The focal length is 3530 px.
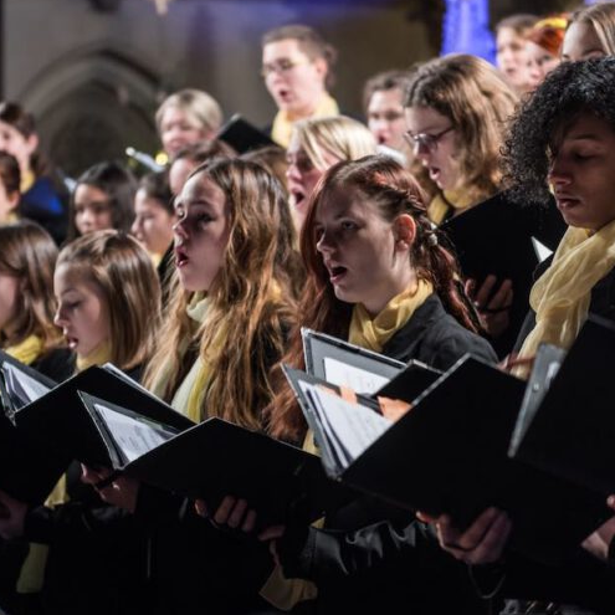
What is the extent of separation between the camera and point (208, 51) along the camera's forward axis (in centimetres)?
2207

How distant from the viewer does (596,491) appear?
13.8ft

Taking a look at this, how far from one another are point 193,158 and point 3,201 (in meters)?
2.44

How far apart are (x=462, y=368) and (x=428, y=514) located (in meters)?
0.45

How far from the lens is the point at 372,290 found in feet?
19.7

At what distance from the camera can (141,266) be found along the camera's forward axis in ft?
25.8

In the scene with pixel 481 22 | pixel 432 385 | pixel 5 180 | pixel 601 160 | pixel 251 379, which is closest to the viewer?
pixel 432 385

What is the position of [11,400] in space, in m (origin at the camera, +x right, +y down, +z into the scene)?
(-0.54, 0.17, 6.50)

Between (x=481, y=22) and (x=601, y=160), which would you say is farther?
(x=481, y=22)

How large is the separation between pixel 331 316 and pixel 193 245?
856 millimetres

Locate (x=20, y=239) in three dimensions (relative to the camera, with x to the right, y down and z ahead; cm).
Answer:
(-69, -16, 847)

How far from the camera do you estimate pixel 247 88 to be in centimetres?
2215

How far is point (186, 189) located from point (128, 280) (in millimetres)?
761

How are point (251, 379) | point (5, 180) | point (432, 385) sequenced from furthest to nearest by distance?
point (5, 180) > point (251, 379) > point (432, 385)

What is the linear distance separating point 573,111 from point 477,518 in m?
1.18

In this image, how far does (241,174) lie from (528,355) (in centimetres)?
178

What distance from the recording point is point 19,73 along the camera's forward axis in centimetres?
2147

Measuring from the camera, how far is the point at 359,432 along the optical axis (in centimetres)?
447

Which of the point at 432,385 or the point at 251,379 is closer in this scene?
the point at 432,385

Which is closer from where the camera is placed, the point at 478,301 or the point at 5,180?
the point at 478,301

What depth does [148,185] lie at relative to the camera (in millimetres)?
9821

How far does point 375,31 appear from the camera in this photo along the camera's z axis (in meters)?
22.7

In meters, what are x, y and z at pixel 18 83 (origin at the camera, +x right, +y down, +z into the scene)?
(-1.76, -1.36, 21.47)
